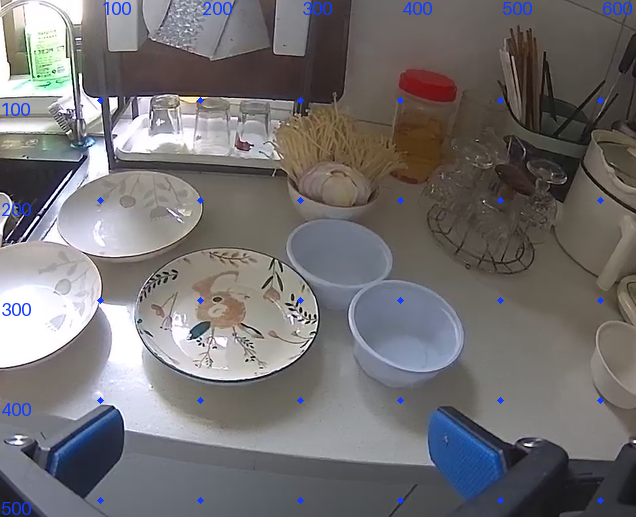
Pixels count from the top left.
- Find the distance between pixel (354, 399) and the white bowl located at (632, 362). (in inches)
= 14.9
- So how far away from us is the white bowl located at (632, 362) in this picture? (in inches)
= 20.8
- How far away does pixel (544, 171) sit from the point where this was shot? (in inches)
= 24.7
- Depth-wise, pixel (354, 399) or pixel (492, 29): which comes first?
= pixel (354, 399)
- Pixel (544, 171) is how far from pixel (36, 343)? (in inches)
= 26.0
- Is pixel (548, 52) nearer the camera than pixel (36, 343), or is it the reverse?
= pixel (36, 343)
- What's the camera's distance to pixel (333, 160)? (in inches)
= 24.8
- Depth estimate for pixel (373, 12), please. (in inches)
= 28.0
